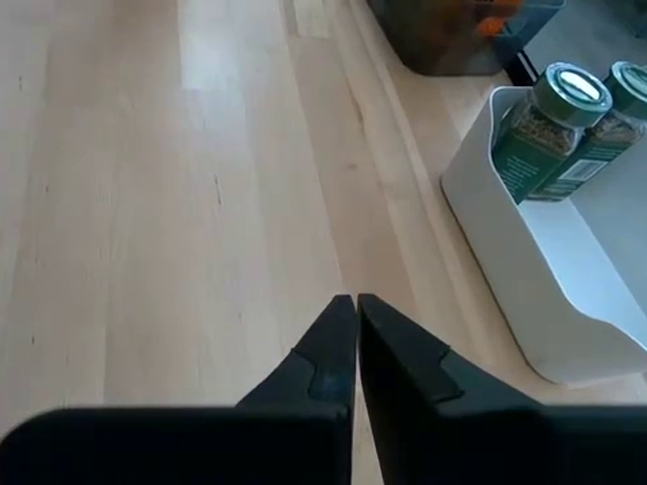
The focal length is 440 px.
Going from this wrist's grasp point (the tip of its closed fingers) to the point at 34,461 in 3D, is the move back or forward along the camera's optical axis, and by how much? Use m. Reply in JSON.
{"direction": "back", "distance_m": 0.074}

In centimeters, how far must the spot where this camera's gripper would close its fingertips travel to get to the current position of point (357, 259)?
18.6

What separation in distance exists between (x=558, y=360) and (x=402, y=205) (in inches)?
5.67

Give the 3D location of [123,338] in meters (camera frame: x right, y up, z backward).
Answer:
(-0.106, -0.051, -0.228)

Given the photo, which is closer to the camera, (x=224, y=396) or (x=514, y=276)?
(x=224, y=396)

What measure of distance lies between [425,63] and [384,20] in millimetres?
67

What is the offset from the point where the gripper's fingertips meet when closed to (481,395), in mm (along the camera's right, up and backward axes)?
(14, -2, 50)

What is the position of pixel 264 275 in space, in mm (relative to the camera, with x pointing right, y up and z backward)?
(-36, -20, -270)

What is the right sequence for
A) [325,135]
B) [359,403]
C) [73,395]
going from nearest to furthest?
[73,395]
[359,403]
[325,135]

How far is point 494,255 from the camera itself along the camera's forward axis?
30.1 centimetres

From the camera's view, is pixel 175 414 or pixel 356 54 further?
pixel 356 54

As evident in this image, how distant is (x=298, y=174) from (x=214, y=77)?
0.110 metres

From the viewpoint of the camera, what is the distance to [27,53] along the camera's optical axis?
0.305 m

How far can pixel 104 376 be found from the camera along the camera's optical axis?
21.6cm

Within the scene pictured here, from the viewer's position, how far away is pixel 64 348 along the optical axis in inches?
8.53

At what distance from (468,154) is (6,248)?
0.975ft

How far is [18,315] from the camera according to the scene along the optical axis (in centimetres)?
21.8

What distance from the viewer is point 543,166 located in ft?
0.970

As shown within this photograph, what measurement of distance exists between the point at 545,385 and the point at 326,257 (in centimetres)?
16.4

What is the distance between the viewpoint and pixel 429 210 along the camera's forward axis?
334 millimetres

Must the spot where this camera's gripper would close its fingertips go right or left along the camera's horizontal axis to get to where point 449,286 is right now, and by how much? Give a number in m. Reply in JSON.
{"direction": "right", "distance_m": 0.080}

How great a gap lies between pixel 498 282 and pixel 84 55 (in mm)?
342

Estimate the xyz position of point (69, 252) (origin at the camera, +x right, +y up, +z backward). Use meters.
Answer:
(-0.144, -0.006, -0.242)

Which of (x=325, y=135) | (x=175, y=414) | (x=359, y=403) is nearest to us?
(x=175, y=414)

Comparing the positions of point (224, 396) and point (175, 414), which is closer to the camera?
point (175, 414)

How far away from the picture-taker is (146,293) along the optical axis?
243 millimetres

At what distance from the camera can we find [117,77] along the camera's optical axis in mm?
317
